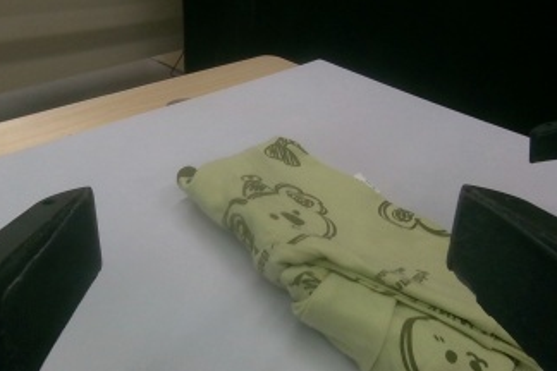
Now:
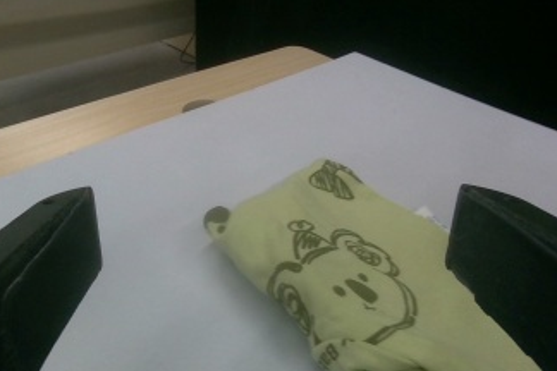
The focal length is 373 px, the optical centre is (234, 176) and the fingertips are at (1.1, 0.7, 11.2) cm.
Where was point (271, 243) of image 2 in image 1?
[226, 188]
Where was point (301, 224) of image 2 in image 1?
[252, 177]
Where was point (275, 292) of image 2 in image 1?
[228, 222]
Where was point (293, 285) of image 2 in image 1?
[240, 214]
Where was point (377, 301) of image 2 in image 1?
[303, 225]
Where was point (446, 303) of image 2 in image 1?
[358, 230]
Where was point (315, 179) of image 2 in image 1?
[269, 150]
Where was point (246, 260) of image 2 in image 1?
[207, 201]
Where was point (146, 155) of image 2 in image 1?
[131, 137]
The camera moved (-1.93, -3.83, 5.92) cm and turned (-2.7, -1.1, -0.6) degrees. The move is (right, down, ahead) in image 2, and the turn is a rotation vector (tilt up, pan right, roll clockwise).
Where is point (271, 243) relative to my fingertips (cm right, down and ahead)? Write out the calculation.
In image 1: (226, 188)
Lens distortion: small
Without the rotation = (226, 188) rotated by (2.7, 1.1, 0.6) degrees = (233, 170)
Parallax in y = 170 - 243 = -73 px
Pixels from centre = 170 - 176 = -6 px
Depth = (focal length * move down - pixels from centre * move ahead) / parallax = (373 * (-3.83) - (-6) * 5.92) / (-73) = (-1428.59 - (-35.52)) / (-73) = -1393.07 / (-73) = 19.1 cm
Right of the camera = (x - centre x) * depth / focal length = (271 - 234) * 19.1 / 373 = 1.9 cm
Down from the camera = (y - centre y) * depth / focal length = (243 - 176) * 19.1 / 373 = 3.4 cm
Offset = (right, down, depth) - fingertips = (1.9, 3.4, 19.1) - (1.1, 0.7, 11.2) = (0.8, 2.7, 7.9) cm
Between the fingers? no
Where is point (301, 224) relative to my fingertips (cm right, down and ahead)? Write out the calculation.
In image 1: (252, 177)
Lens distortion: small
Without the rotation = (252, 177) rotated by (2.7, 1.1, 0.6) degrees = (259, 160)
Parallax in y = 160 - 224 = -64 px
Pixels from centre = 160 - 176 = -16 px
Depth = (focal length * move down - pixels from centre * move ahead) / parallax = (373 * (-3.83) - (-16) * 5.92) / (-64) = (-1428.59 - (-94.72)) / (-64) = -1333.87 / (-64) = 20.8 cm
Right of the camera = (x - centre x) * depth / focal length = (301 - 234) * 20.8 / 373 = 3.7 cm
Down from the camera = (y - centre y) * depth / focal length = (224 - 176) * 20.8 / 373 = 2.7 cm
Offset = (right, down, depth) - fingertips = (3.7, 2.7, 20.8) - (1.1, 0.7, 11.2) = (2.6, 2.0, 9.6) cm
Between the fingers? no
